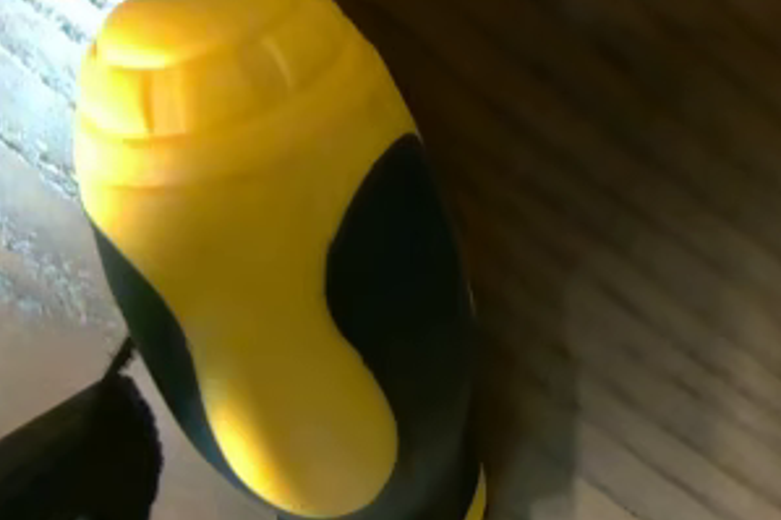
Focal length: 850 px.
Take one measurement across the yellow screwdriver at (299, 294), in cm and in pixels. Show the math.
Actual size ≈ 2.8 cm
Endpoints: (142, 352), (456, 238)
Apparent size = √((456 - 142)² + (352 - 238)²) = 334 px
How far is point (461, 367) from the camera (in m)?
0.080
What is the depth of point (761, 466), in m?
0.104
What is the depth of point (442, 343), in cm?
7.6
